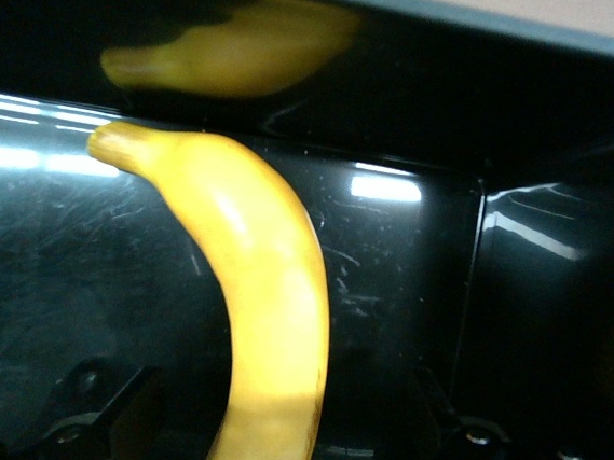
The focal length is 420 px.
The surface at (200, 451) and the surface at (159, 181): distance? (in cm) Approx. 11.1 cm.
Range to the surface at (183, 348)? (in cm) Approx. 16.7 cm.
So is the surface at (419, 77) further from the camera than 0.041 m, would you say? Yes.
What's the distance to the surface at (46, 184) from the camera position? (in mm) Approx. 162 mm.
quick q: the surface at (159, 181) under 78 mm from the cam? No.
